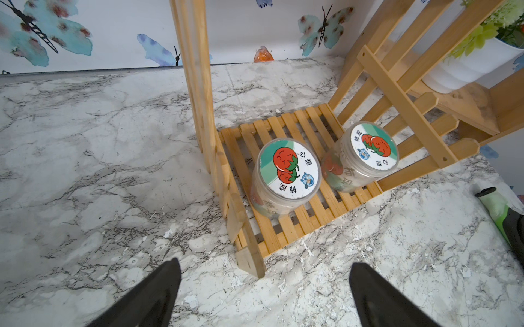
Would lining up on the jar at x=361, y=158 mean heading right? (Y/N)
Y
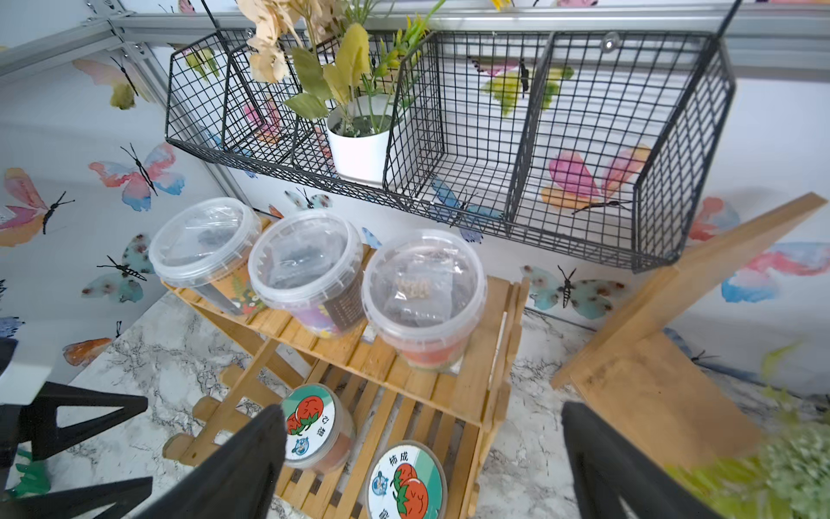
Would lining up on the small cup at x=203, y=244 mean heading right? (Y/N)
N
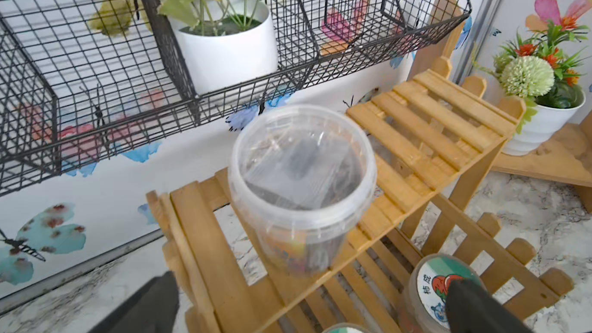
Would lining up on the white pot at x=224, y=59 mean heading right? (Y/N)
N
